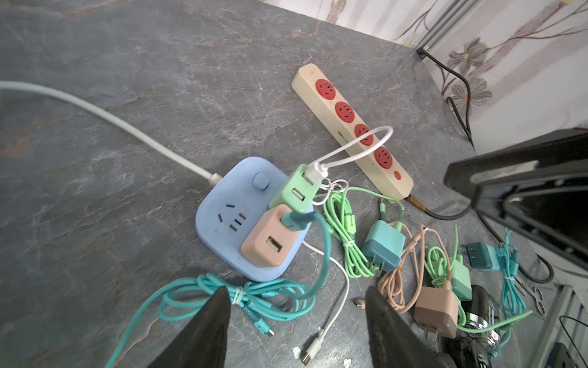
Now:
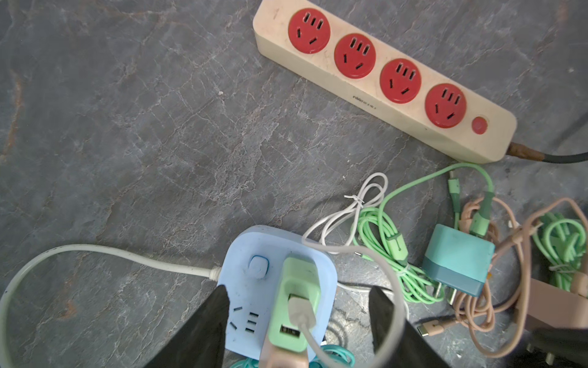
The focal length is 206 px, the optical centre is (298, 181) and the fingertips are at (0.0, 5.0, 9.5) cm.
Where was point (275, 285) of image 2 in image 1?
[271, 198]
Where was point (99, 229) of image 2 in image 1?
[113, 104]
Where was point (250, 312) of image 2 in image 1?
[240, 213]
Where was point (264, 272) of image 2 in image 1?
[264, 186]
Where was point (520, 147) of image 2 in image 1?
[414, 198]
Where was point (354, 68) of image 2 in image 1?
[343, 116]
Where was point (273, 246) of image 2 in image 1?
[276, 174]
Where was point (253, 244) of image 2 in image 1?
[261, 165]
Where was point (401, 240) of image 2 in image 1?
[353, 219]
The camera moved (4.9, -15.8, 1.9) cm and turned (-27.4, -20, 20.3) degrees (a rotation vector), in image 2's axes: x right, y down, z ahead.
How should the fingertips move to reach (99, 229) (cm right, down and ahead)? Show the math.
In image 1: (113, 104)
Lens distortion: small
Corrected for the turn = (113, 104) rotated by (27.4, 20, -20.3) degrees = (160, 66)
Disparity in y = 66 - 229 = -163 px
Pixels from centre = 66 - 181 = -115 px
Depth = (focal length * move down - pixels from centre * move ahead) / disparity = (206 * (-15.8) - (-115) * 1.9) / (-163) = (-3254.8 - (-218.5)) / (-163) = -3036.3 / (-163) = 18.6 cm
Right of the camera: about -18.1 cm
Down from the camera: about 4.1 cm
Offset = (right, down, depth) - fingertips = (-18.1, 4.1, 18.6) - (0.0, 5.0, 9.5) = (-18.1, -0.9, 9.1) cm
Would closing now pinch that exact spot? no
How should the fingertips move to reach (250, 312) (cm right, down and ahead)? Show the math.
In image 1: (240, 213)
Lens distortion: small
Corrected for the turn = (240, 213) rotated by (27.4, 20, -20.3) degrees = (309, 119)
Disparity in y = 119 - 312 = -193 px
Pixels from centre = 119 - 181 = -62 px
Depth = (focal length * move down - pixels from centre * move ahead) / disparity = (206 * (-15.8) - (-62) * 1.9) / (-193) = (-3254.8 - (-117.8)) / (-193) = -3137 / (-193) = 16.3 cm
Right of the camera: about -3.8 cm
Down from the camera: about 9.7 cm
Offset = (right, down, depth) - fingertips = (-3.8, 9.7, 16.3) - (0.0, 5.0, 9.5) = (-3.8, 4.7, 6.8) cm
Would closing now pinch that exact spot? no
